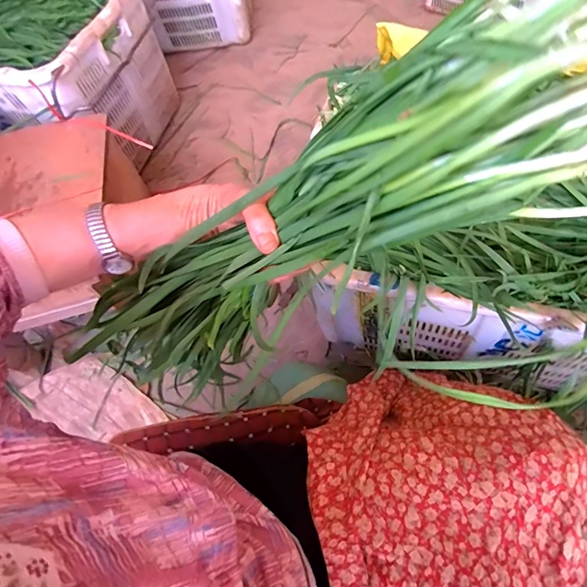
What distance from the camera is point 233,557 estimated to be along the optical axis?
28.5cm

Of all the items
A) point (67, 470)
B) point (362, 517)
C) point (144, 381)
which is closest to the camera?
point (67, 470)

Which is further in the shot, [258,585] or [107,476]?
[258,585]

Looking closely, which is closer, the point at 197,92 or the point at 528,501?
the point at 528,501

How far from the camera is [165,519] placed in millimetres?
255

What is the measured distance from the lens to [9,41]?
1.13m

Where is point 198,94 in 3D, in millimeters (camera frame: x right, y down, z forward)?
(-306, -687, 1455)

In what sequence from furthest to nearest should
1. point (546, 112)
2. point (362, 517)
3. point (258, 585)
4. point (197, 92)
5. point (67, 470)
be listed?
point (197, 92) → point (362, 517) → point (258, 585) → point (67, 470) → point (546, 112)

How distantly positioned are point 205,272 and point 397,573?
1.125 feet

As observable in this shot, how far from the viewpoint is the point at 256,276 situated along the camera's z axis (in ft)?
1.09

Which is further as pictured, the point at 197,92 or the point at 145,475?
the point at 197,92

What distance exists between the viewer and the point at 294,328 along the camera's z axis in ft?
2.96

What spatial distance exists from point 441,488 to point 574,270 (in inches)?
11.48

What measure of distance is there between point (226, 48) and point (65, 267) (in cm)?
148.8

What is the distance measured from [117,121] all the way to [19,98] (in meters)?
0.20

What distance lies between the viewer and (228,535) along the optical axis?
0.29 metres

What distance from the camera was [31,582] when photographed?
0.554 ft

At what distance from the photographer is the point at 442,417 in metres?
0.45

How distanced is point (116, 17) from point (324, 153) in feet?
3.41

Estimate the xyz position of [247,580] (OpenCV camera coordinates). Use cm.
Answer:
(-3.4, 23.7, 33.2)

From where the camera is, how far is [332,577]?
1.284ft

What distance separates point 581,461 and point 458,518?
0.443 ft

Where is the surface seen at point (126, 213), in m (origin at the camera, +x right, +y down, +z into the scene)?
(-0.147, -0.073, 0.395)
